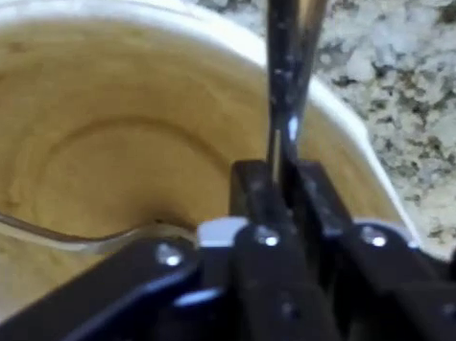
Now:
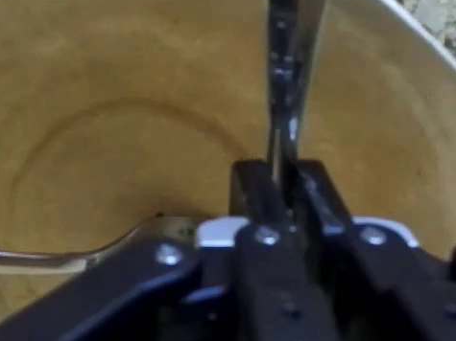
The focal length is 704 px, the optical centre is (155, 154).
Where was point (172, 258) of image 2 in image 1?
on the gripper
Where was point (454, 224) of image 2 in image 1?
hidden
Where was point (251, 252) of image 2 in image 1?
on the gripper
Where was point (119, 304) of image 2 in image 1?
on the gripper
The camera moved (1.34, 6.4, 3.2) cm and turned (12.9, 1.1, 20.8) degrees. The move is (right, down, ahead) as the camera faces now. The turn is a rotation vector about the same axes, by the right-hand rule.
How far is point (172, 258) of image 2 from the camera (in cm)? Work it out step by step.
In image 1: it moves with the camera, so can't triangulate
Depth by eye ≈ 11.8 cm
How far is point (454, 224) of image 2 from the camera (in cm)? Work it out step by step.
In image 1: hidden, so can't triangulate
Depth by eye ≈ 19.1 cm
